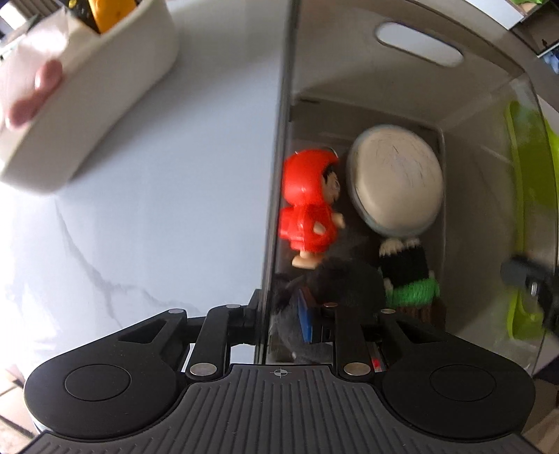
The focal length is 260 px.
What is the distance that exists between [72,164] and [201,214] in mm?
157

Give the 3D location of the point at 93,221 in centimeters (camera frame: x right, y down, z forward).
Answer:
(-21.4, -1.4, 25.2)

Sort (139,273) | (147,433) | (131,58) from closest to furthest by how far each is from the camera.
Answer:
(147,433) < (131,58) < (139,273)

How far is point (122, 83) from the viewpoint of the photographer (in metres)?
0.19

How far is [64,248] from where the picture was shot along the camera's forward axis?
0.25 m

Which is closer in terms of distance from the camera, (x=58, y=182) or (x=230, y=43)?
(x=58, y=182)

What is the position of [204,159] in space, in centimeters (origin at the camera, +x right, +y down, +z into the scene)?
(-7.7, -7.8, 26.2)

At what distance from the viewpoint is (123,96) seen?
20.3 cm

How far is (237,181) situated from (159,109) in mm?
133

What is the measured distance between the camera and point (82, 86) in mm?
151

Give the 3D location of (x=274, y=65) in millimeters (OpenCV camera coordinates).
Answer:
(-5, -200, 269)

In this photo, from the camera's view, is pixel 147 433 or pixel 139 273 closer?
pixel 147 433

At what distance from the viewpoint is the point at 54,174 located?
0.628 feet

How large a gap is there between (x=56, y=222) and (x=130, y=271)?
134 mm

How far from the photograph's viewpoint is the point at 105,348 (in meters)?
0.06

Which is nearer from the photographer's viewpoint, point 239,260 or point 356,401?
point 356,401

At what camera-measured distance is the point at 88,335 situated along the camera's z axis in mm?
246

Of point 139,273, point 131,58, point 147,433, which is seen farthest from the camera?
point 139,273

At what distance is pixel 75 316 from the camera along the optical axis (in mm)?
246

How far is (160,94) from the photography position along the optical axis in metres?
0.26

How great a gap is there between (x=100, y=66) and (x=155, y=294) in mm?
231

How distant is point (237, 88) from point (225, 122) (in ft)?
0.15

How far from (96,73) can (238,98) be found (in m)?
0.16
